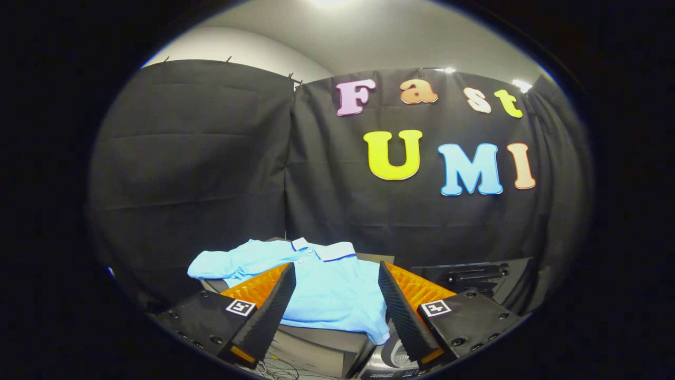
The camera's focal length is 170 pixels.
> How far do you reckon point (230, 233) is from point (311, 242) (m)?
around 0.467 m
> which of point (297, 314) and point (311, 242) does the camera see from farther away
point (311, 242)
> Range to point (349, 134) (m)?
around 0.943 m
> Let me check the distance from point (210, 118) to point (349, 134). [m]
around 0.779 m
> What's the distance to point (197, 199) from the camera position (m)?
around 0.553 m
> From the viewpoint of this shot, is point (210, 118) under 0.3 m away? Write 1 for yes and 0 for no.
0
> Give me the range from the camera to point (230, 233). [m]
around 0.682 m
